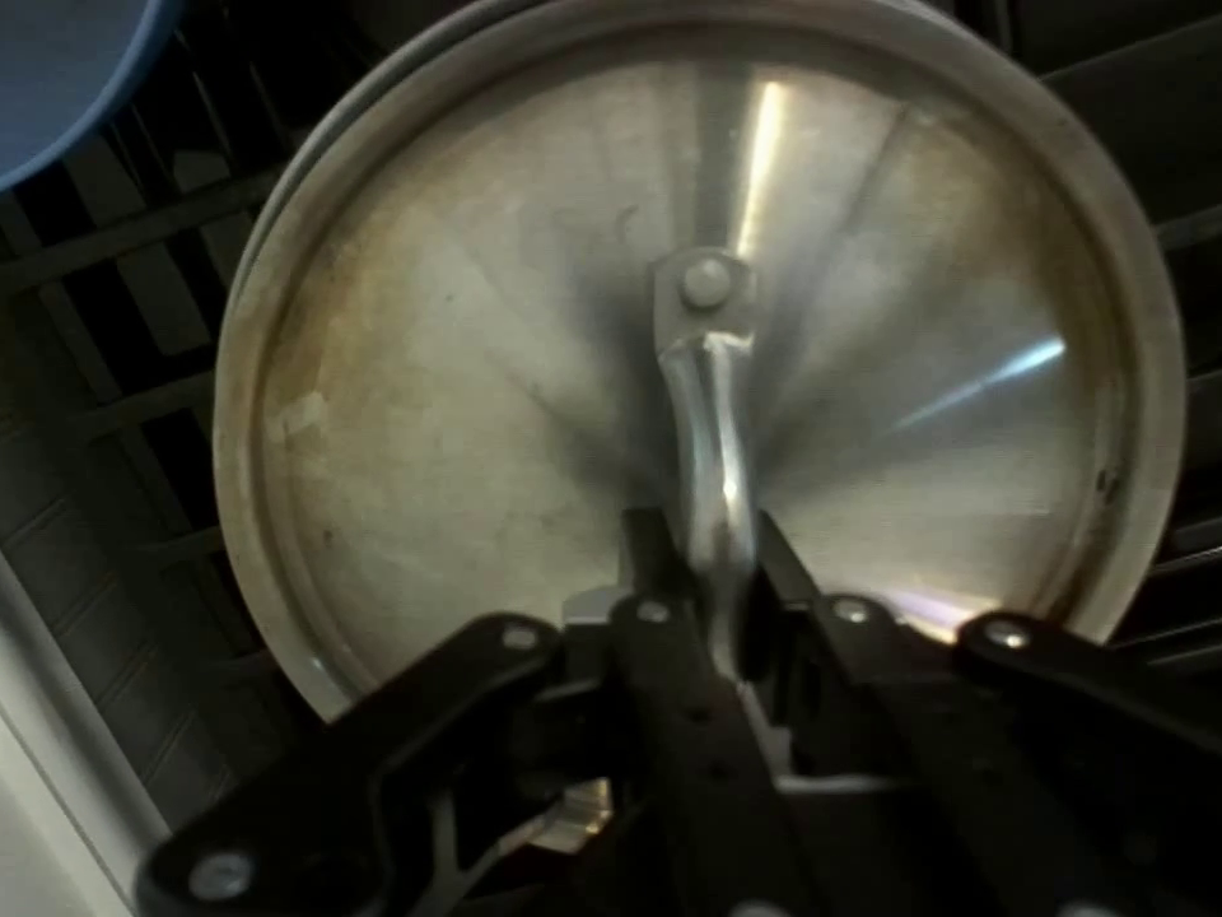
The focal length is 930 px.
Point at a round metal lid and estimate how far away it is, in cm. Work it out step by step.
Position in the image: (583, 138)
Opposite edges: (218, 379), (1166, 283)
Span in pixels = √((1166 - 218)² + (379 - 283)²) = 953 px
Actual span ≈ 17.6 cm
Depth = focal length · actual span / span in pixels = 930 · 17.6 / 953 = 17.2 cm
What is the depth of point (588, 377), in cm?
17.6
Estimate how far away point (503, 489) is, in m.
0.185
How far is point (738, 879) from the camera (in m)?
0.074
